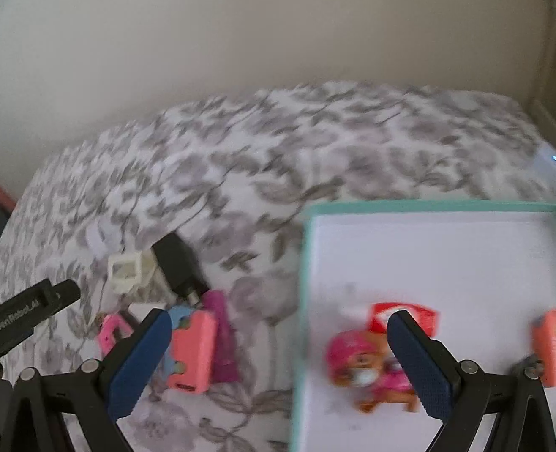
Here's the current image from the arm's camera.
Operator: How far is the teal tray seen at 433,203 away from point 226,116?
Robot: 12.5 inches
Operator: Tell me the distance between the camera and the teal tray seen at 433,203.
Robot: 7.7 inches
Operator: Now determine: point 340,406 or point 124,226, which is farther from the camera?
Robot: Point 124,226
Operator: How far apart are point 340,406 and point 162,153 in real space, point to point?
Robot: 15.5 inches
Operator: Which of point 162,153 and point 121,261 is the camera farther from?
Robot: Point 162,153
